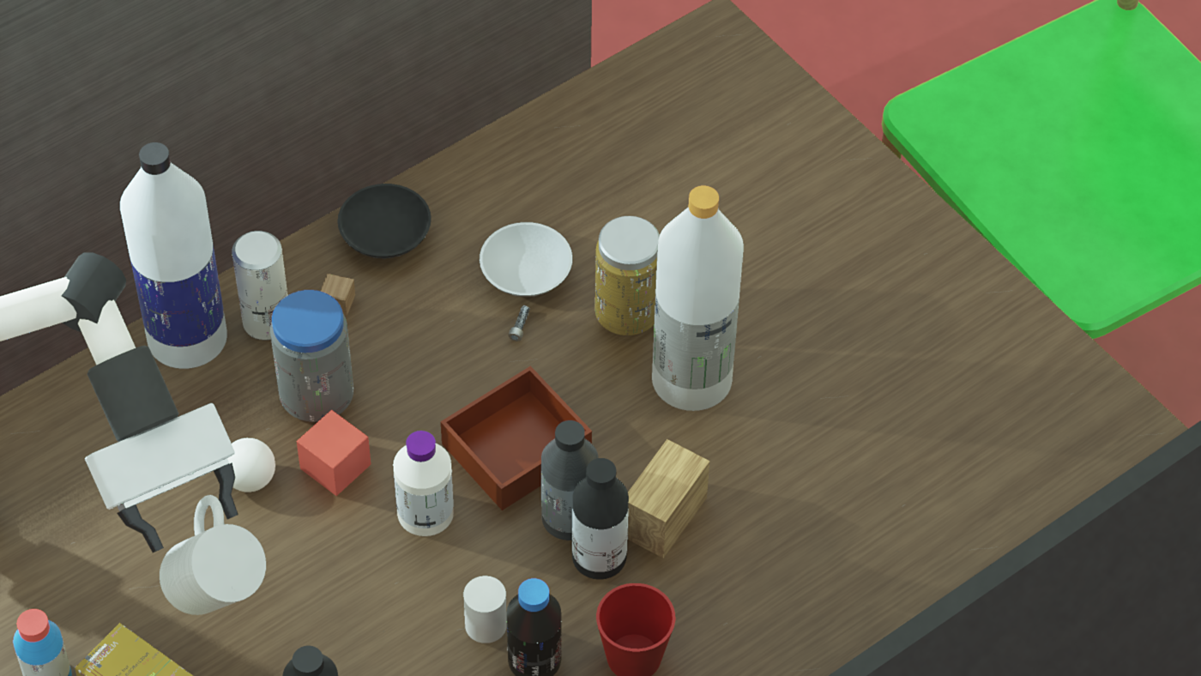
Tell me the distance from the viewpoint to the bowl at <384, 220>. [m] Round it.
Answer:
The distance from the camera to the bowl at <384, 220> comes out to 3.1 m.
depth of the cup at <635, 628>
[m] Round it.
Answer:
The cup at <635, 628> sits 2.8 m from the camera.
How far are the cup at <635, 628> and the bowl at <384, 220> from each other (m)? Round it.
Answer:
distance from the cup at <635, 628> to the bowl at <384, 220> is roughly 0.6 m
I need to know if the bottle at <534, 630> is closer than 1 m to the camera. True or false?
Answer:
false
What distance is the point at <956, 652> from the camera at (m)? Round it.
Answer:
The distance from the camera to the point at <956, 652> comes out to 2.5 m.
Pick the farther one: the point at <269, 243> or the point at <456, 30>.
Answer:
Of the point at <269, 243> and the point at <456, 30>, the more remote from the camera is the point at <456, 30>.
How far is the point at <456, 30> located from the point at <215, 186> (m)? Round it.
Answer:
The straight-line distance between the point at <456, 30> and the point at <215, 186> is 0.4 m.
